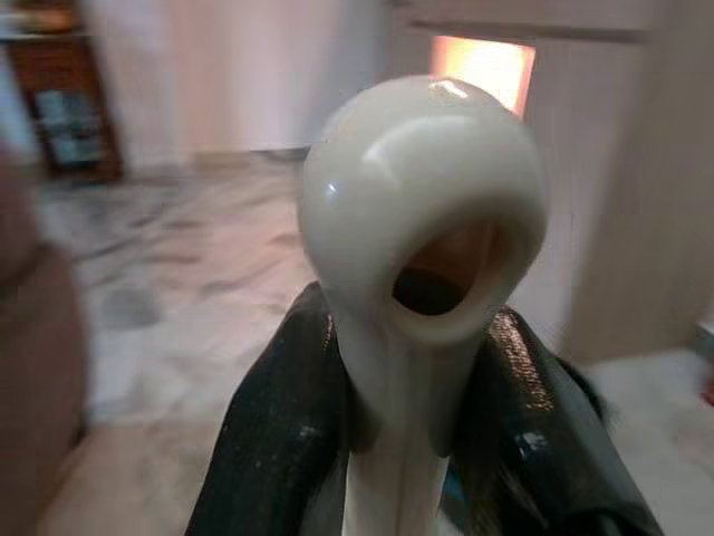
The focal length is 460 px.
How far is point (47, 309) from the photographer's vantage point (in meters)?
0.860

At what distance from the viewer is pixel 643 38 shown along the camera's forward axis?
84.4 cm

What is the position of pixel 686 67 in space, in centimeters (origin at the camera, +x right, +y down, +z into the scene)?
(61.2, -37.2, 85.9)

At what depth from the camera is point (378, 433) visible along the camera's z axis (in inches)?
2.80

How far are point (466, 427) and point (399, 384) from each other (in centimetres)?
2.6

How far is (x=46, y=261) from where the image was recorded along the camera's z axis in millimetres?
878

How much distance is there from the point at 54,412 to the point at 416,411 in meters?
0.995

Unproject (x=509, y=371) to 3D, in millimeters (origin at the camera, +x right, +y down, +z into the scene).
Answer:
(24, 17, 74)

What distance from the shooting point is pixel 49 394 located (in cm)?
83.9

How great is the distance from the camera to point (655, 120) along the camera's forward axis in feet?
2.941

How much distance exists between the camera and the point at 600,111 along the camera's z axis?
0.946 metres

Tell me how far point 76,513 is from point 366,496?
3.390 feet

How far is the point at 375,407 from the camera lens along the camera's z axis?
6.8cm

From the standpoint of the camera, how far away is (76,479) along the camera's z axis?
91.2 centimetres

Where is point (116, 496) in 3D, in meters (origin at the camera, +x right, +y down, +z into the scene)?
(-0.478, 0.451, 0.885)

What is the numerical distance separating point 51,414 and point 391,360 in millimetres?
1000

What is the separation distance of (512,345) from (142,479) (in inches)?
41.21

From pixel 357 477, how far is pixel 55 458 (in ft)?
3.222
